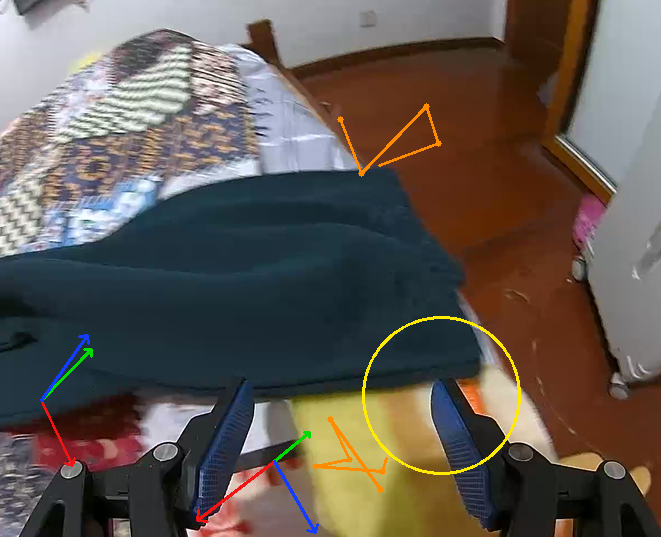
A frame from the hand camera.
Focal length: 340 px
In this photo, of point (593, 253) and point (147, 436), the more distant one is point (593, 253).
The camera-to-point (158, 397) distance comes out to 0.18 metres.
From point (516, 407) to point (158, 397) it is 0.21 metres.
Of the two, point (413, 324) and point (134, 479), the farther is point (413, 324).
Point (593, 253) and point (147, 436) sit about 0.86 metres from each other.
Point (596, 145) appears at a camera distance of 0.79 metres.
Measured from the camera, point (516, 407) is 0.16 metres away.
